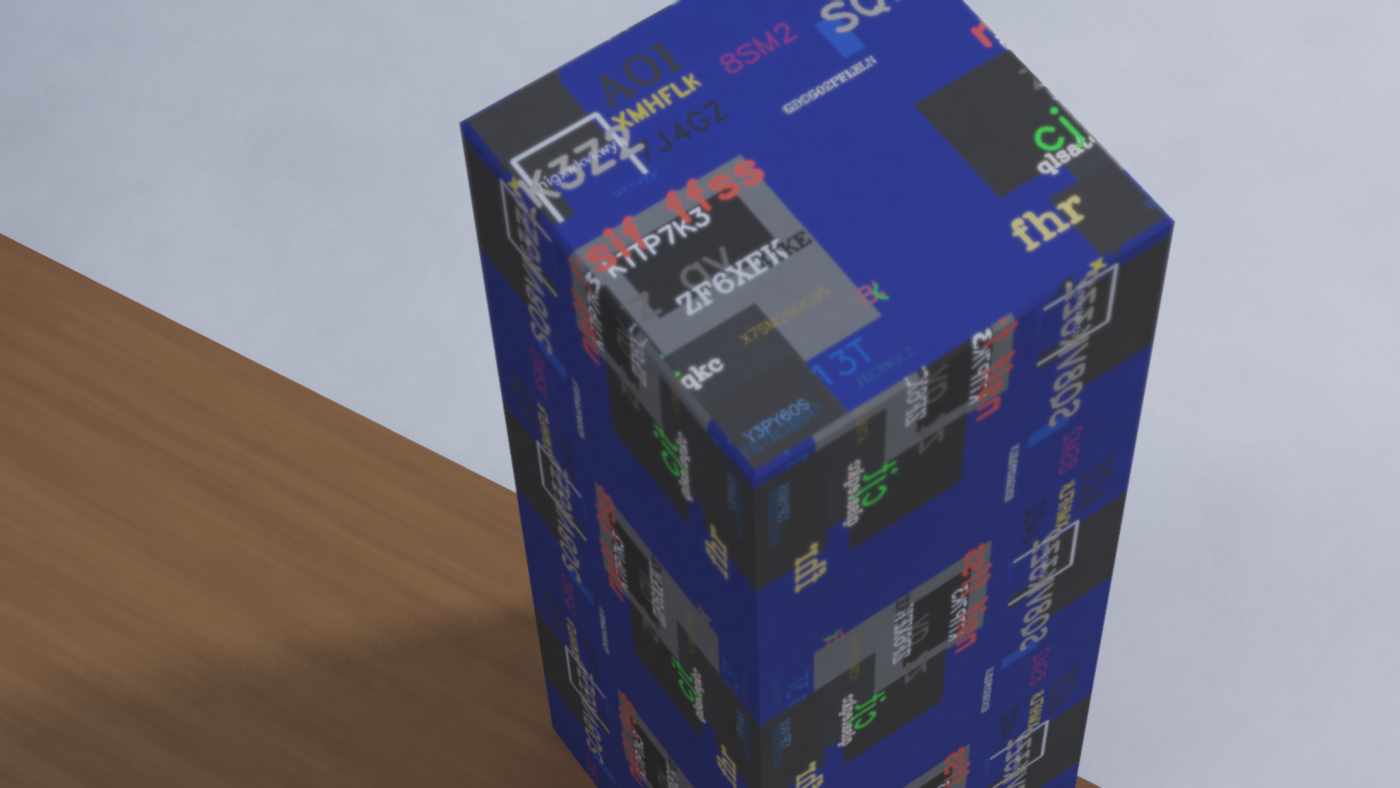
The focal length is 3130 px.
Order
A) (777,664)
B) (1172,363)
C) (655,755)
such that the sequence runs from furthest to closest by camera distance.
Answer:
(1172,363) → (655,755) → (777,664)

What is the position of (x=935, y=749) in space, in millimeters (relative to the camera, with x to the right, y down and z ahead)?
(39, 59, 522)

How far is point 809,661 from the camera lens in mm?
462

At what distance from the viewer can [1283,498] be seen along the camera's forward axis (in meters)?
0.629

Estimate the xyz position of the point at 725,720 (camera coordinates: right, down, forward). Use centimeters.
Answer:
(0.4, 5.1, 48.5)

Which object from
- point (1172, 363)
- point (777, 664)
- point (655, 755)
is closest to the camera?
point (777, 664)

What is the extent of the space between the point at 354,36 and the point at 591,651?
209mm

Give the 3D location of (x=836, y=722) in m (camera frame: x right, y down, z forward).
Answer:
(0.021, 0.051, 0.486)

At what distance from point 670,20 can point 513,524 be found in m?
0.201

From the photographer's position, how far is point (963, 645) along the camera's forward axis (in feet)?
1.624

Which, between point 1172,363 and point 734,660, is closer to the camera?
point 734,660

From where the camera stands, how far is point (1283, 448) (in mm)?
635

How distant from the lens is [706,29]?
0.445 meters

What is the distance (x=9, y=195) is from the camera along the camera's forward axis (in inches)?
26.65

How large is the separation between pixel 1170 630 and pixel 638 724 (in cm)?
12.8

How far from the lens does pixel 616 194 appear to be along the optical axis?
1.413 feet

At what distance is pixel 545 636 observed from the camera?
56.6cm

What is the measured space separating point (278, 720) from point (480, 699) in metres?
0.039

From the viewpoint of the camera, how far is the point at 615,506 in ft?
1.558

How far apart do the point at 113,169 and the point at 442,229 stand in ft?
0.244

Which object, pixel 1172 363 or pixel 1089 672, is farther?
pixel 1172 363

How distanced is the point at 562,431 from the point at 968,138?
8.4 cm
